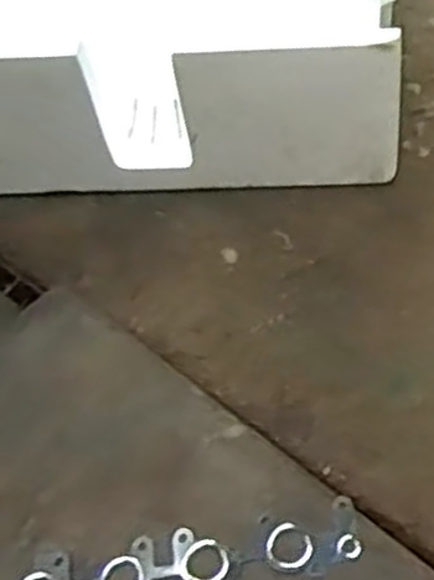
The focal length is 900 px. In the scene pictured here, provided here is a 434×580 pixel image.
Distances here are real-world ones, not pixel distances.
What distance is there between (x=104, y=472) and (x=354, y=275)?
342mm

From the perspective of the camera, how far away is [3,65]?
1.059 metres

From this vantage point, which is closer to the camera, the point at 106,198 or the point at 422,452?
the point at 422,452

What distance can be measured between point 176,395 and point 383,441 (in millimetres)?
216

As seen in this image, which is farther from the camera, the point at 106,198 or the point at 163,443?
the point at 106,198

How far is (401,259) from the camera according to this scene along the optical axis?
3.294 feet

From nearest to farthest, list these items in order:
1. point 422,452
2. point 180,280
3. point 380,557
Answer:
point 380,557 → point 422,452 → point 180,280

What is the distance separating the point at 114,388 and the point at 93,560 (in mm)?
179

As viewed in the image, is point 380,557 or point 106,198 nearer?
point 380,557

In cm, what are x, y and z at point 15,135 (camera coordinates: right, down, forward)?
(-23.6, -18.3, 110.5)

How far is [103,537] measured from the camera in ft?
2.797

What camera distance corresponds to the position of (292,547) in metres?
0.811

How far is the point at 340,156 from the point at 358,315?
19.5 cm

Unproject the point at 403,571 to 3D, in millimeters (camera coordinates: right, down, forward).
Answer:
(163, 246, 775)

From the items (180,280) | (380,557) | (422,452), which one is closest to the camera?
(380,557)

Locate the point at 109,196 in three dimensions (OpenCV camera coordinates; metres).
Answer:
(-0.130, -0.115, 1.137)

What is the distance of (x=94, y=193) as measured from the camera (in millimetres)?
1140

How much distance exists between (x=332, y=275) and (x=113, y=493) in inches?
13.24

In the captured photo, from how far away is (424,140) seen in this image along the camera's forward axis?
3.606ft

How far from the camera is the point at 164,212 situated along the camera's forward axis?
43.54 inches

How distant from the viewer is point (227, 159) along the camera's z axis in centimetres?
104.0

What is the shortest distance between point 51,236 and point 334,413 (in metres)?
0.435

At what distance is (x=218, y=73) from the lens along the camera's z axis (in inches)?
36.82
